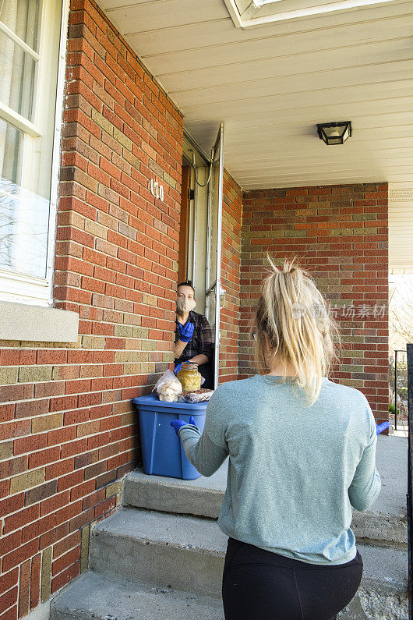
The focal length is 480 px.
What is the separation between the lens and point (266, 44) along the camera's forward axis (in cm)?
306

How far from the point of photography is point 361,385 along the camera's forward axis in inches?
215

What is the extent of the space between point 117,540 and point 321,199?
4376 mm

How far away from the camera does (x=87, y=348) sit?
269cm

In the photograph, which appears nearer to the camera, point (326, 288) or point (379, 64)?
point (379, 64)

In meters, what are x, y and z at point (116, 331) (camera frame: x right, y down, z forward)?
(-0.57, 0.13, 3.01)

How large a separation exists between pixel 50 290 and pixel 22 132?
0.82 meters

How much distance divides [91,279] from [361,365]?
3762 millimetres

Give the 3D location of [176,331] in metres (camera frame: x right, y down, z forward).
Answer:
(-0.27, 0.19, 4.22)

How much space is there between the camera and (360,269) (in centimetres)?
555

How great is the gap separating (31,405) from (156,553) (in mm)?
1096

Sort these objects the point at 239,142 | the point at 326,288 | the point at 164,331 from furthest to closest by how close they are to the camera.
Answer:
the point at 326,288 → the point at 239,142 → the point at 164,331

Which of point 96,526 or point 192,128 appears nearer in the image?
point 96,526

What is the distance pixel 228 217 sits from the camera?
5380 millimetres

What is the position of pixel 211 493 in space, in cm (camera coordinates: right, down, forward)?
(3, 110, 287)

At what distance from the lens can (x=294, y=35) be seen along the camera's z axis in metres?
2.96

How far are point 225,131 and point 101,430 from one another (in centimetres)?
291

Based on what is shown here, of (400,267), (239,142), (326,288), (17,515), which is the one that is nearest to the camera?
(17,515)

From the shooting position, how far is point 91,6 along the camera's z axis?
2725 mm

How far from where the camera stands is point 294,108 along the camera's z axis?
3881 millimetres

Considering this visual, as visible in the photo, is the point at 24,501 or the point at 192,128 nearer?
the point at 24,501

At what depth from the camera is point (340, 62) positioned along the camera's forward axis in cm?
321

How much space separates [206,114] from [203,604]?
356 cm
